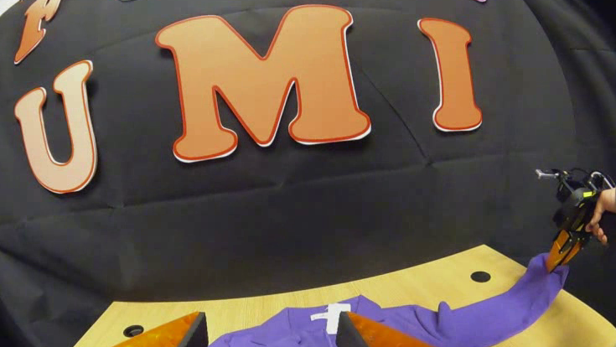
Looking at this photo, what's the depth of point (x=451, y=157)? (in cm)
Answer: 56.9cm
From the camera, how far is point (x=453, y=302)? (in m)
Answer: 0.497m
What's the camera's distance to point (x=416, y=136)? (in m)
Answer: 0.538m
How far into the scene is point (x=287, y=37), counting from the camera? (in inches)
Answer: 17.9in
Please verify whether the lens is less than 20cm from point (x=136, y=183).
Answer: No
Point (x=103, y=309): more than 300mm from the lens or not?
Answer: Yes
